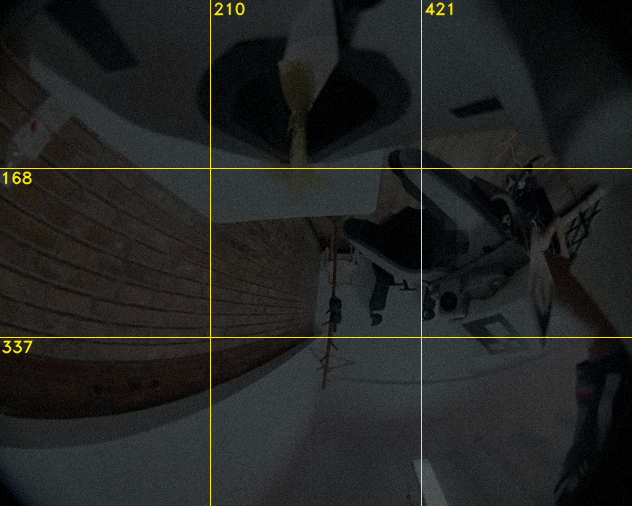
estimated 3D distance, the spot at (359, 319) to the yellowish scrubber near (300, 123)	265.6 cm.
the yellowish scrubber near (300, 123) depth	8.6 cm.
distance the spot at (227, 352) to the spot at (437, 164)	93.3 cm.
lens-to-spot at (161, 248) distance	38.0 cm.
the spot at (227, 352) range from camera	66.2 cm.
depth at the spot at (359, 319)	240.6 cm.
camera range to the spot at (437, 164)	7.2 cm.
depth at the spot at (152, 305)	34.7 cm.
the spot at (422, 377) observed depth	194.5 cm.
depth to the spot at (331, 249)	245.8 cm.
